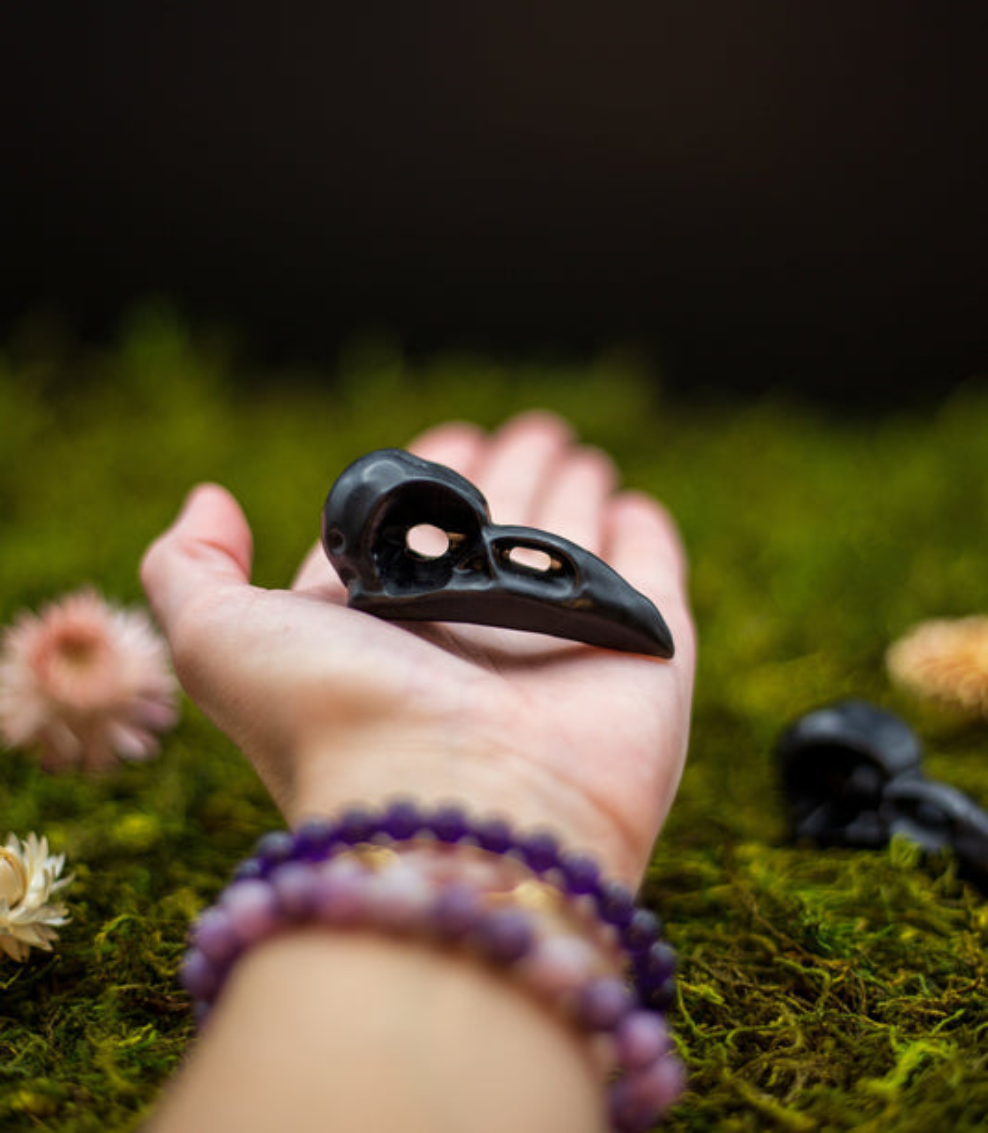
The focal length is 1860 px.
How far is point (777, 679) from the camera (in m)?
0.432
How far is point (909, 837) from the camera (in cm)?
35.3
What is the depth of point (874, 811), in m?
0.362
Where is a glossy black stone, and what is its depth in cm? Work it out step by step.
Location: (471, 560)
Edges: (327, 505), (671, 638)
Span in the image = √((671 − 327)² + (638 − 505)²) = 369 px
Real span ≈ 6.3 cm
Distance from the camera = focal length × real span / span in the image = 1860 × 6.3 / 369 = 31.8 cm
